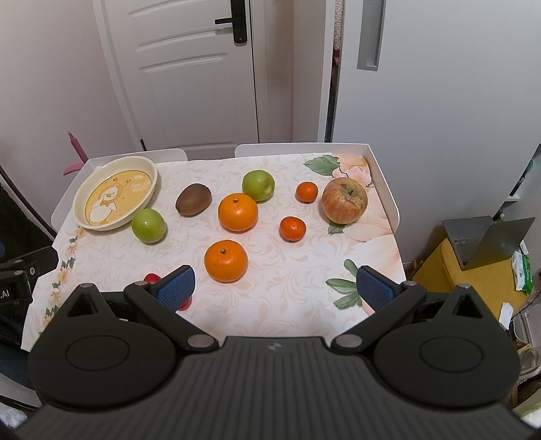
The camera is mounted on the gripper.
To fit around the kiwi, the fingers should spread 0.07 meters.
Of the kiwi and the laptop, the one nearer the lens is the kiwi.
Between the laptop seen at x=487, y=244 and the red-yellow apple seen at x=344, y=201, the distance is 0.58 meters.
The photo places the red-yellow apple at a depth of 0.35 meters.
